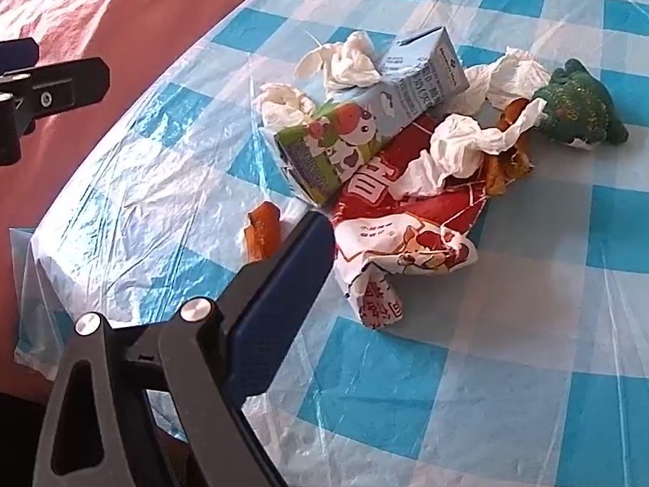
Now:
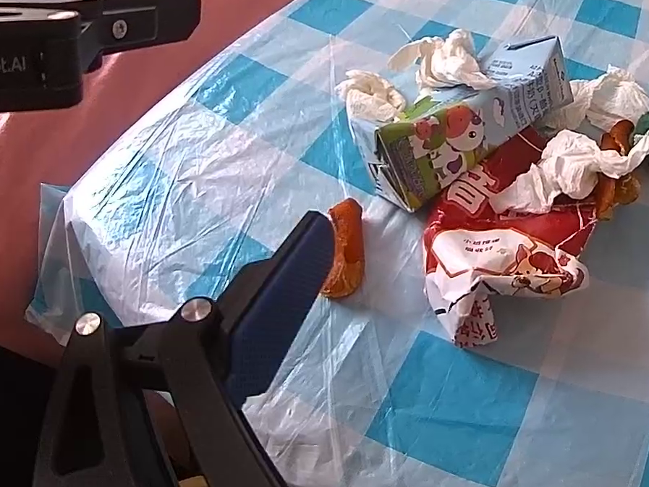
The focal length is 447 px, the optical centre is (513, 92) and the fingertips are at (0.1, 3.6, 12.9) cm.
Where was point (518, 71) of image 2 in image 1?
[408, 64]
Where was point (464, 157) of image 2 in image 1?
[359, 151]
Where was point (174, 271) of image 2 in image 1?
[128, 288]
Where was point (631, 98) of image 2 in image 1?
[529, 76]
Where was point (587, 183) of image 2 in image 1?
[470, 162]
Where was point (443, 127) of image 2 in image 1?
[334, 125]
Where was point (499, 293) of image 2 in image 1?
[391, 272]
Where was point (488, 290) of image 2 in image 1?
[380, 270]
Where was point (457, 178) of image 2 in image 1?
[356, 171]
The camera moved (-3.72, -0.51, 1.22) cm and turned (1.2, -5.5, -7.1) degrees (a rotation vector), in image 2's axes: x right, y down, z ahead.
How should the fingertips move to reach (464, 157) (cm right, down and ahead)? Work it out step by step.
Same point in image 1: (359, 151)
Lens distortion: too large to triangulate
Depth ≈ 20.9 cm
Right of the camera = (x - centre x) × depth / focal length = (464 - 513) × 20.9 / 447 = -2.3 cm
Down from the camera = (y - centre y) × depth / focal length = (157 - 92) × 20.9 / 447 = 3.0 cm
From the fingertips = (right, down, depth) - fingertips = (-2.3, 3.0, 20.9) - (0.1, 3.6, 12.9) = (-2.4, -0.6, 8.0) cm
Between the fingers? no
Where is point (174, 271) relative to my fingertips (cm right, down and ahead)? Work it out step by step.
Same point in image 1: (128, 288)
Lens distortion: too large to triangulate
Depth ≈ 16.2 cm
Right of the camera ≈ -17.0 cm
Down from the camera ≈ 9.0 cm
From the fingertips = (right, down, depth) - fingertips = (-17.0, 9.0, 16.2) - (0.1, 3.6, 12.9) = (-17.1, 5.4, 3.3) cm
Between the fingers? no
